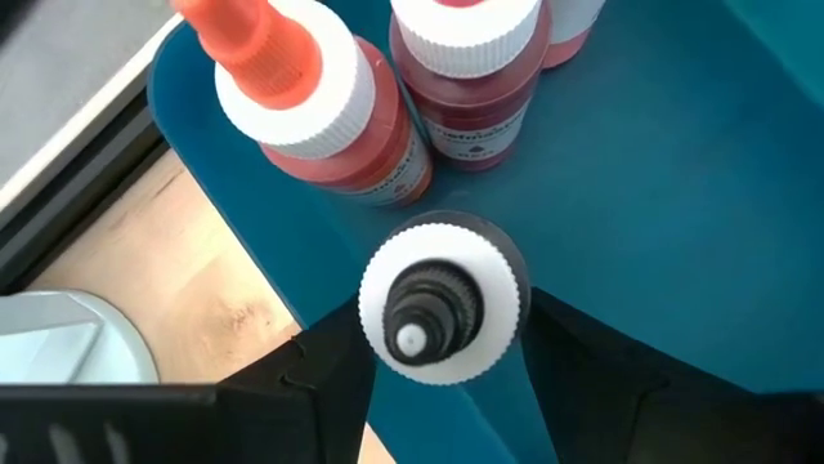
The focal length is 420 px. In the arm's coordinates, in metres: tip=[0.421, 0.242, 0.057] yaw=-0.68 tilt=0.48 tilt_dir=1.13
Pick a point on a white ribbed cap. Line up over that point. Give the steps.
White ribbed cap: at (495, 306)
Spot straight below the gripper: (453, 309)
Gap right in the image: about 0.008 m
Gap up in the image: about 0.003 m
Image right, in the arm's axes = (cos(yaw), sin(yaw)) = (cos(-0.68), sin(-0.68)) = (0.778, -0.629)
Image up, in the arm's axes = (-sin(yaw), cos(yaw)) = (0.629, 0.778)
Move = gap right * image right + gap up * image up = 0.008 * (0.778, -0.629) + 0.003 * (0.629, 0.778) = (0.008, -0.003) m
Goal = tip + move = (0.421, 0.242) + (0.008, -0.003) = (0.429, 0.239) m
Length of the move = sqrt(0.008^2 + (-0.003)^2) = 0.009 m
Already lined up (within 0.02 m)? 0.009 < 0.02, so yes
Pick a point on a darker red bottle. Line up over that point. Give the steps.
Darker red bottle: at (470, 77)
Spot straight below the gripper: (453, 309)
Gap right in the image: about 0.005 m
Gap up in the image: about 0.044 m
Image right, in the arm's axes = (cos(yaw), sin(yaw)) = (cos(-0.68), sin(-0.68)) = (0.778, -0.629)
Image up, in the arm's axes = (-sin(yaw), cos(yaw)) = (0.629, 0.778)
Move = gap right * image right + gap up * image up = 0.005 * (0.778, -0.629) + 0.044 * (0.629, 0.778) = (0.032, 0.031) m
Goal = tip + move = (0.421, 0.242) + (0.032, 0.031) = (0.453, 0.273) m
Length of the move = sqrt(0.032^2 + 0.031^2) = 0.045 m
Already lined up (within 0.02 m)? 0.045 >= 0.02, so no
